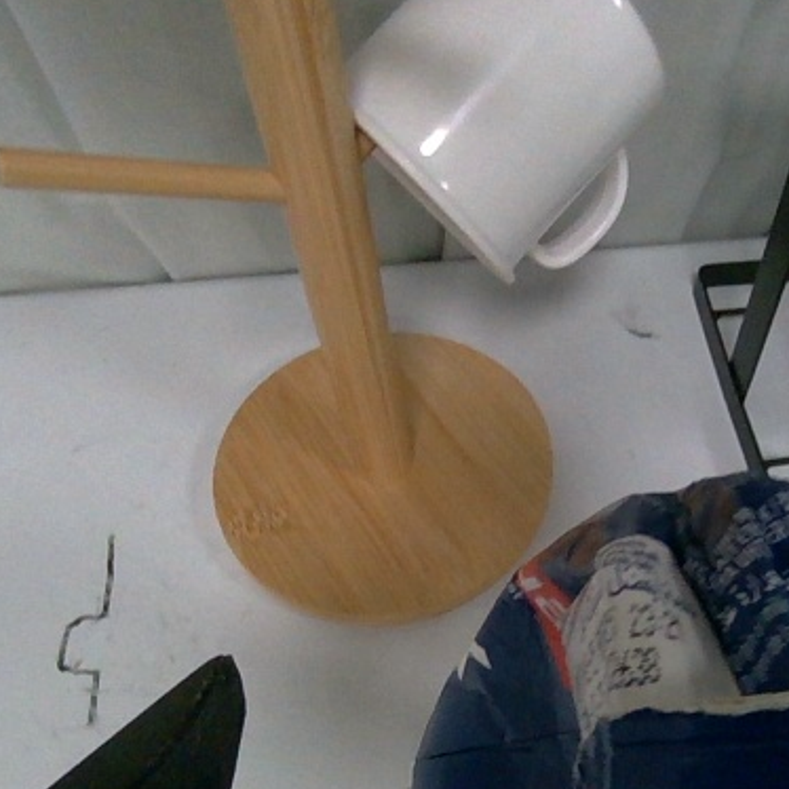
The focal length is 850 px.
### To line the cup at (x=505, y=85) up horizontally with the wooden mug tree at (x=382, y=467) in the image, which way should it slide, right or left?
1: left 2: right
1: left

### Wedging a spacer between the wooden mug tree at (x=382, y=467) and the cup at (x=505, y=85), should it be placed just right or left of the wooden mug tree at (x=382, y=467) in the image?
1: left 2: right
2: right

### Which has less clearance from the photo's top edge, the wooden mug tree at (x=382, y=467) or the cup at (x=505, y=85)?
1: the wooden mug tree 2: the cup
2: the cup

